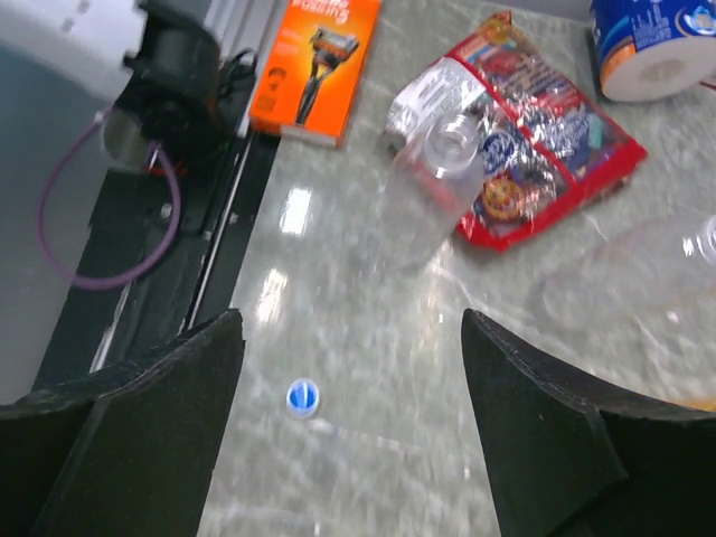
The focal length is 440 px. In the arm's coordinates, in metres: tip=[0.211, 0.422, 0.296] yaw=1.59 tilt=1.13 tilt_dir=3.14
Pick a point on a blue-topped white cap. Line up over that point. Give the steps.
Blue-topped white cap: at (302, 397)
Where the gripper would land: (351, 360)
Offset right in the picture ≈ -0.044 m
Offset up in the picture ≈ -0.034 m
Picture right, in the arm's axes = (cos(yaw), sin(yaw)) = (cos(1.59), sin(1.59)) = (-0.019, 1.000)
Picture up, in the arm's axes = (-sin(yaw), cos(yaw)) = (-1.000, -0.019)
Move = offset right × picture right + offset up × picture up = -0.044 × (-0.019, 1.000) + (-0.034) × (-1.000, -0.019) = (0.035, -0.043) m
Target = tip + move = (0.211, 0.422) + (0.035, -0.043) = (0.246, 0.379) m
Length of the move = √(0.035² + (-0.043)²) = 0.055 m
Lined up before moving (within 0.02 m)? 0.055 ≥ 0.02, so no
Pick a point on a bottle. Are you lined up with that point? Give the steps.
Bottle: at (657, 267)
Where the gripper would land: (351, 360)
Offset right in the picture ≈ 0.199 m
Offset up in the picture ≈ 0.052 m
Picture right, in the arm's axes = (cos(yaw), sin(yaw)) = (cos(1.59), sin(1.59)) = (-0.019, 1.000)
Picture up, in the arm's axes = (-sin(yaw), cos(yaw)) = (-1.000, -0.019)
Move = offset right × picture right + offset up × picture up = 0.199 × (-0.019, 1.000) + 0.052 × (-1.000, -0.019) = (-0.056, 0.198) m
Target = tip + move = (0.211, 0.422) + (-0.056, 0.198) = (0.155, 0.620) m
Length of the move = √((-0.056)² + 0.198²) = 0.206 m
Lined up (within 0.02 m)? 0.206 ≥ 0.02, so no
